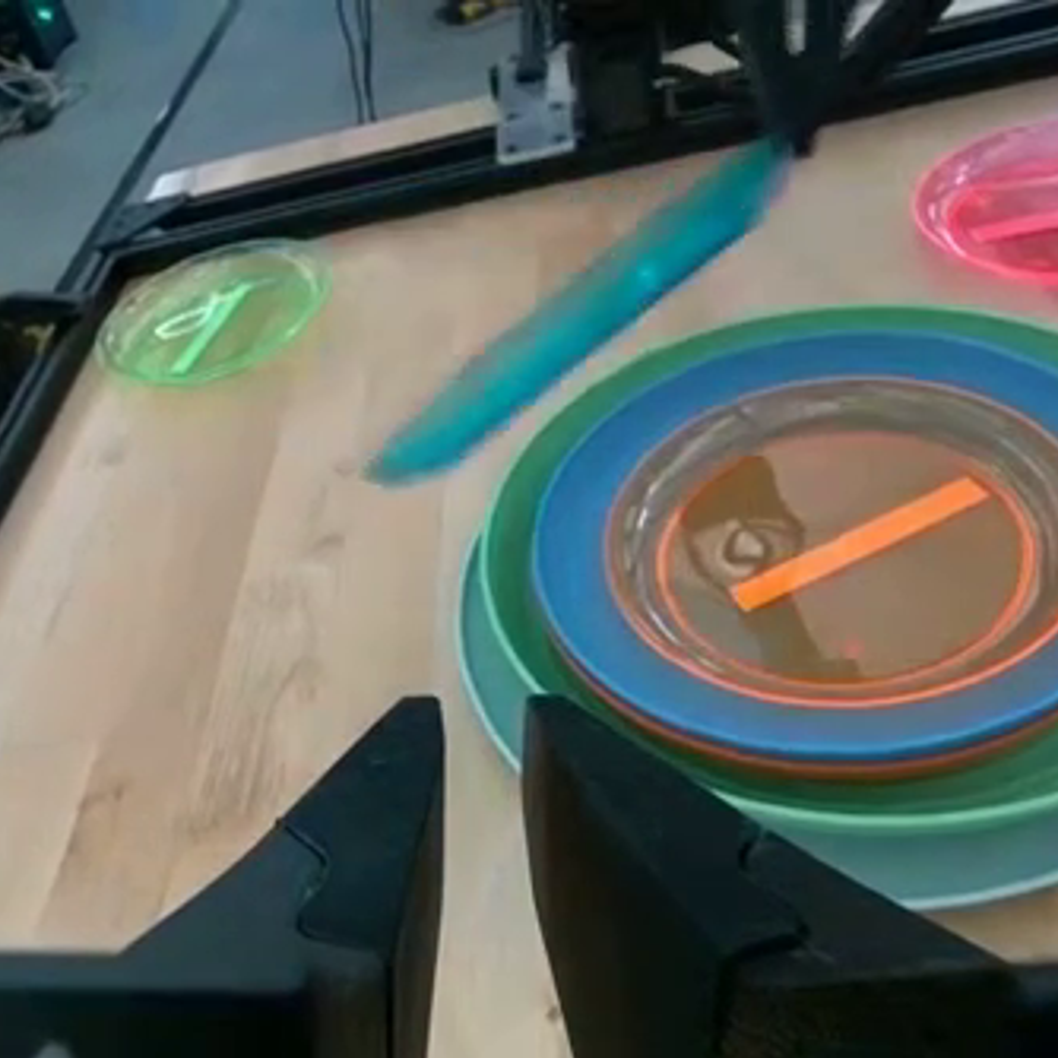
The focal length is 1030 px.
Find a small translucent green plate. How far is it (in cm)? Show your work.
Pixel: (204, 321)
Edge pixels: (107, 358), (324, 271)
Apparent size = √((324 - 107)² + (358 - 271)²) = 234 px
Actual size ≈ 15.1 cm
Distance from the camera = focal length · actual size / apparent size = 1030 · 15.1 / 234 = 66.5 cm
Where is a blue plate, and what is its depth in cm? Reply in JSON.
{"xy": [879, 733], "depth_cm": 28.8}
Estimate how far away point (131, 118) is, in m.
4.00
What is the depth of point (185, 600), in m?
0.48
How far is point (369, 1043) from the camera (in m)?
0.05
